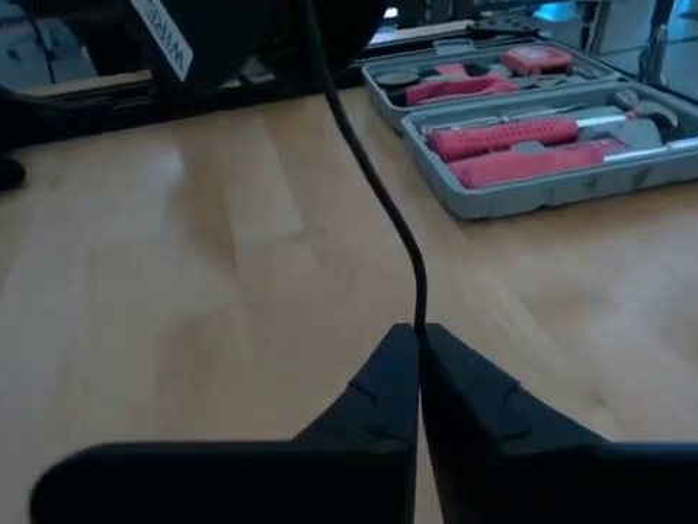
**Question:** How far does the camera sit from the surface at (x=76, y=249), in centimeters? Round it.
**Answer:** It's 30 centimeters away.

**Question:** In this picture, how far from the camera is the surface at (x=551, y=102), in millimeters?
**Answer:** It's about 362 millimeters away.

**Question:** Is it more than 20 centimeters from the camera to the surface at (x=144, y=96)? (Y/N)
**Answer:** Y.

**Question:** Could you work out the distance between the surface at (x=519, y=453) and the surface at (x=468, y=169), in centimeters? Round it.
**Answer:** It's about 24 centimeters.

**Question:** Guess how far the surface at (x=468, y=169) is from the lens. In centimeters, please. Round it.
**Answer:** Roughly 28 centimeters from the viewpoint.

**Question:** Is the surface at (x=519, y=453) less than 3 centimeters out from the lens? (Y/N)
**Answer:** N.

